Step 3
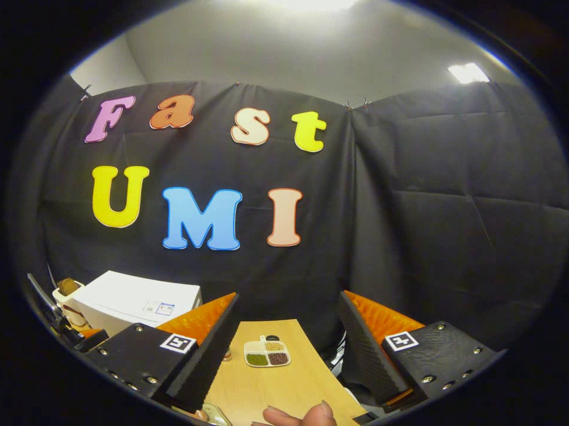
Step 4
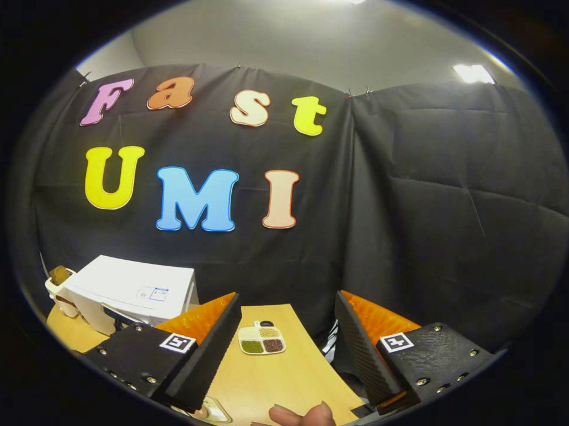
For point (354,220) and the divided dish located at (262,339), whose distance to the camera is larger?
point (354,220)

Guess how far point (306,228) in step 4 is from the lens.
84.4 cm

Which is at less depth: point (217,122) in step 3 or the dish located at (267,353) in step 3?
the dish located at (267,353) in step 3

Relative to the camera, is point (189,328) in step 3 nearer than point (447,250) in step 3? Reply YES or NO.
YES

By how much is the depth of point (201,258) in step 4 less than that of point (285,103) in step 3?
18.3 cm

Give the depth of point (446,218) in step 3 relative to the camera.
50.7 cm

